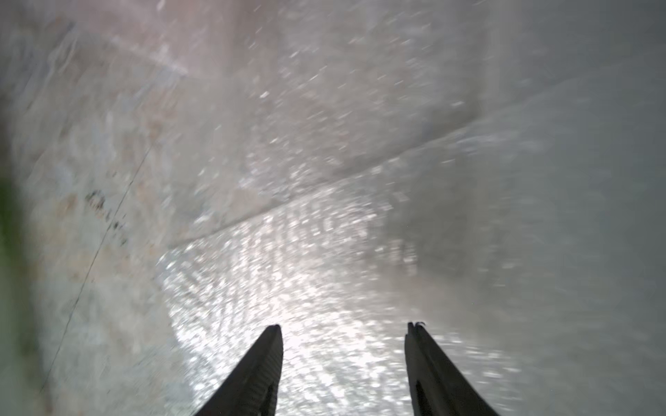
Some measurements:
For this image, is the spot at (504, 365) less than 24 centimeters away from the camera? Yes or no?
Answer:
yes
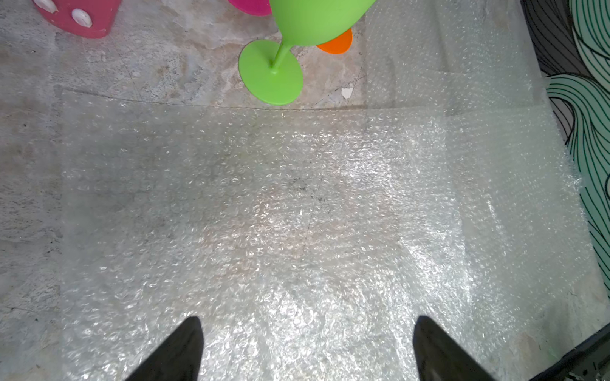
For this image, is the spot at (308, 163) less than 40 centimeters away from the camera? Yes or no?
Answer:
yes
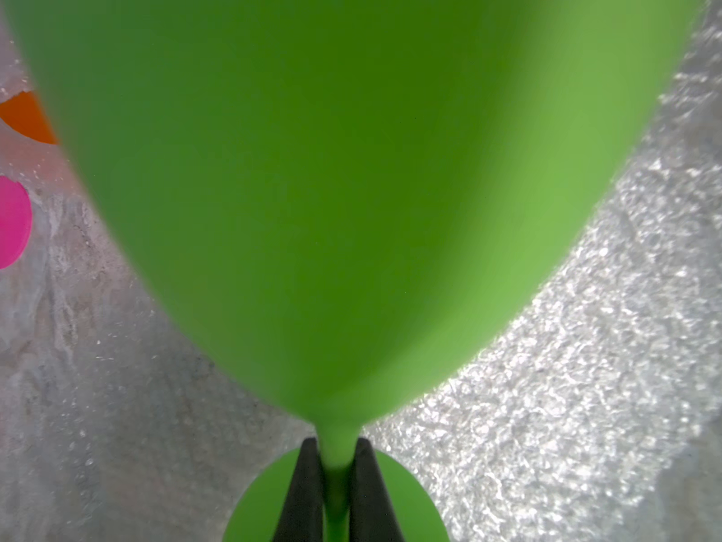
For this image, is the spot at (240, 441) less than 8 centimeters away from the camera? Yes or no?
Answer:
no
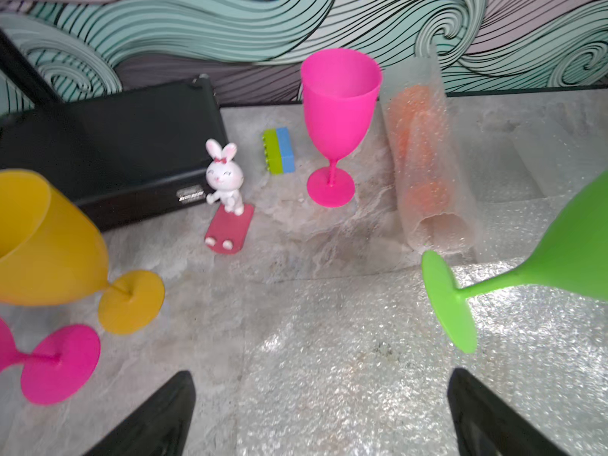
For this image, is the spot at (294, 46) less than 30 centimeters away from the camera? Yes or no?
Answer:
no
